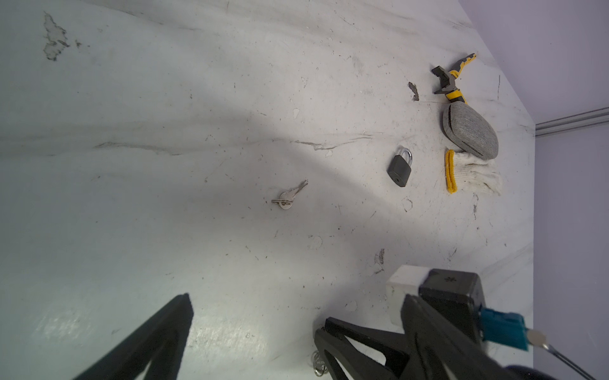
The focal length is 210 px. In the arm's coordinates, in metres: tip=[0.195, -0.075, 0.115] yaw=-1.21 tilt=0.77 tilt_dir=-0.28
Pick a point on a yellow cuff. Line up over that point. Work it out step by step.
Yellow cuff: pixel (449, 165)
Going straight down, the gripper lands at: (235, 264)
Gap right in the picture: about 0.353 m
Gap up in the picture: about 0.118 m
Picture right, in the arm's axes = (cos(yaw), sin(yaw)) = (cos(-1.21), sin(-1.21)) = (0.353, -0.936)
Picture up, in the arm's axes = (-sin(yaw), cos(yaw)) = (0.936, 0.353)
Move = gap right * picture right + gap up * picture up = 0.353 * (0.353, -0.936) + 0.118 * (0.936, 0.353) = (0.235, -0.289) m
New position = tip + move = (0.195, -0.075) + (0.235, -0.289) = (0.430, -0.364) m
Distance to move = sqrt(0.235^2 + (-0.289)^2) = 0.372 m
Already lined up (within 0.02 m)? 0.372 >= 0.02, so no
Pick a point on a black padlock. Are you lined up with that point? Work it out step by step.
Black padlock: pixel (398, 170)
Going straight down, the gripper lands at: (235, 264)
Gap right in the picture: about 0.208 m
Gap up in the picture: about 0.095 m
Picture right, in the arm's axes = (cos(yaw), sin(yaw)) = (cos(-1.21), sin(-1.21)) = (0.353, -0.936)
Picture up, in the arm's axes = (-sin(yaw), cos(yaw)) = (0.936, 0.353)
Move = gap right * picture right + gap up * picture up = 0.208 * (0.353, -0.936) + 0.095 * (0.936, 0.353) = (0.162, -0.161) m
New position = tip + move = (0.195, -0.075) + (0.162, -0.161) = (0.357, -0.236) m
Distance to move = sqrt(0.162^2 + (-0.161)^2) = 0.228 m
Lined up (within 0.02 m)? 0.228 >= 0.02, so no
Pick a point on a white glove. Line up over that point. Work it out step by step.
White glove: pixel (472, 174)
Going straight down, the gripper lands at: (235, 264)
Gap right in the picture: about 0.404 m
Gap up in the picture: about 0.105 m
Picture right, in the arm's axes = (cos(yaw), sin(yaw)) = (cos(-1.21), sin(-1.21)) = (0.353, -0.936)
Picture up, in the arm's axes = (-sin(yaw), cos(yaw)) = (0.936, 0.353)
Move = gap right * picture right + gap up * picture up = 0.404 * (0.353, -0.936) + 0.105 * (0.936, 0.353) = (0.241, -0.341) m
New position = tip + move = (0.195, -0.075) + (0.241, -0.341) = (0.436, -0.416) m
Distance to move = sqrt(0.241^2 + (-0.341)^2) = 0.418 m
Already lined up (within 0.02 m)? 0.418 >= 0.02, so no
